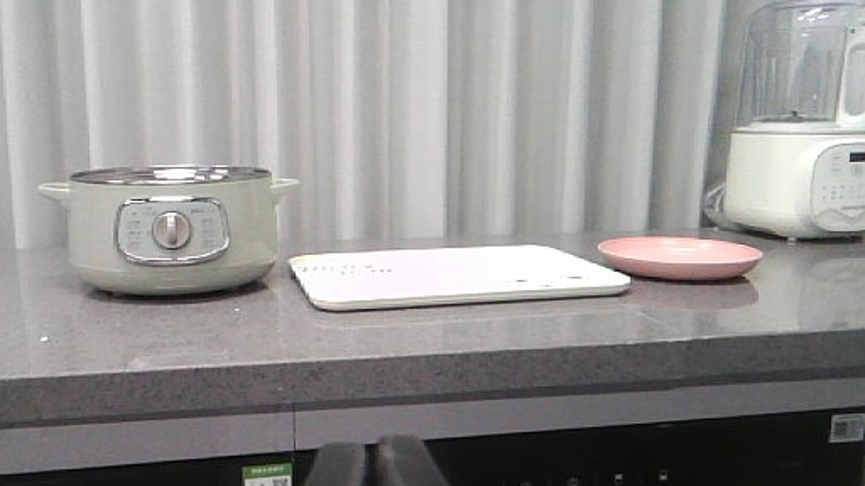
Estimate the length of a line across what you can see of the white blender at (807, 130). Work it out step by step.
Physical size ≈ 35.9 cm
Opposite edges: (807, 0), (807, 237)
Size in the image = 237 - 0 = 237 px
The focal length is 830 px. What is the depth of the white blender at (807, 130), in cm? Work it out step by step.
Distance from the camera = focal length · physical size / size in the image = 830 · 35.9 / 237 = 125.7 cm
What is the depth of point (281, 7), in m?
1.31
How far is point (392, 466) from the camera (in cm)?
10.7
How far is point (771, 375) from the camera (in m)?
0.81
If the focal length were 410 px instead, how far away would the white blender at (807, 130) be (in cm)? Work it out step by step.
Distance from the camera = focal length · physical size / size in the image = 410 · 35.9 / 237 = 62.1 cm
